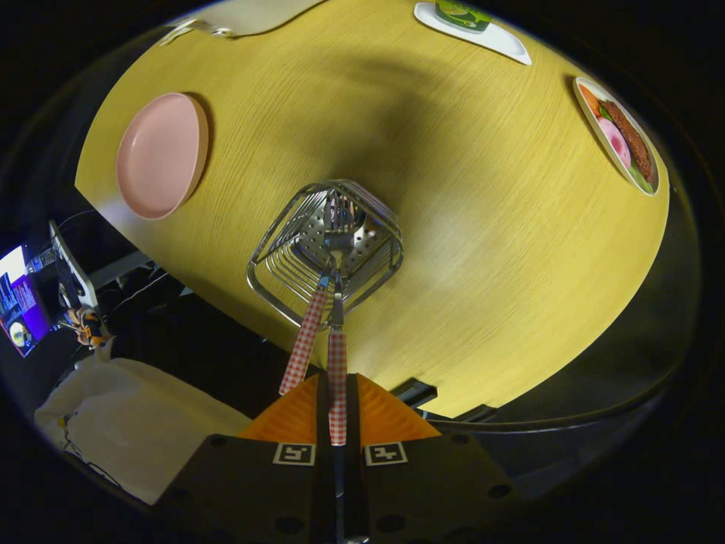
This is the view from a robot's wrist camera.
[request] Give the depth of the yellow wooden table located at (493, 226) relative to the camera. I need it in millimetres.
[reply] 220 mm
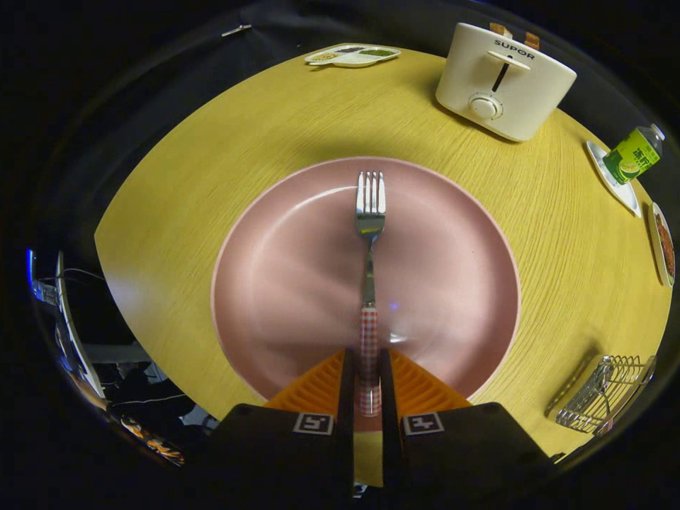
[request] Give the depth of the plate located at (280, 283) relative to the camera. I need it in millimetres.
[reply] 154 mm
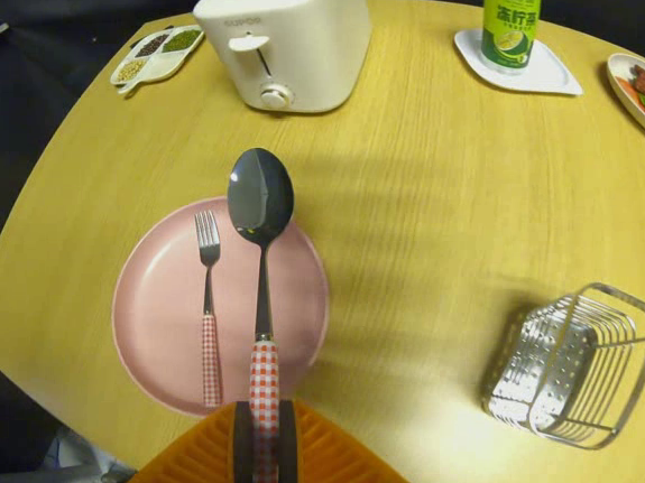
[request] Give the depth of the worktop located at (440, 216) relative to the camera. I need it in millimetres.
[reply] 307 mm
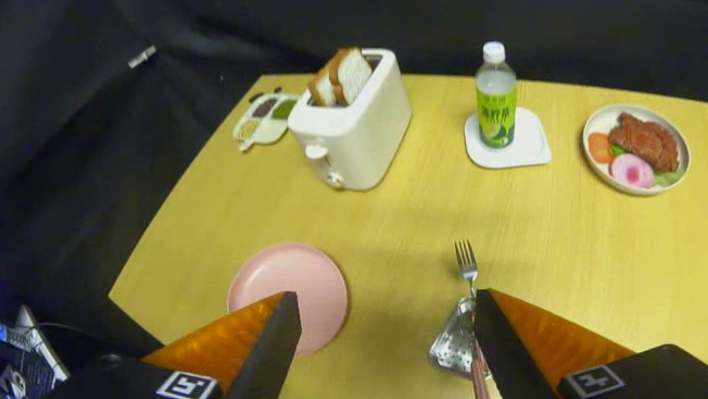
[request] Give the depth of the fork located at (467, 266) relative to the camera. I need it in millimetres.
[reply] 456 mm
